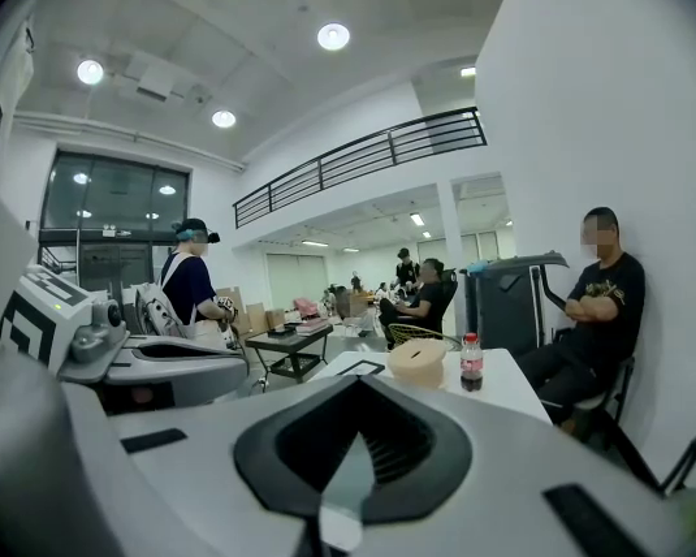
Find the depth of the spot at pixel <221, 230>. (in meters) about 5.08 m
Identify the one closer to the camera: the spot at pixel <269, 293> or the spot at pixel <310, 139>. the spot at pixel <310, 139>
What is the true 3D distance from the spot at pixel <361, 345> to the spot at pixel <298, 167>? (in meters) about 3.97 m
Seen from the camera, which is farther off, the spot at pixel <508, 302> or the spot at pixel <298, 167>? the spot at pixel <298, 167>
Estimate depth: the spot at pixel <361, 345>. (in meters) about 3.12 m
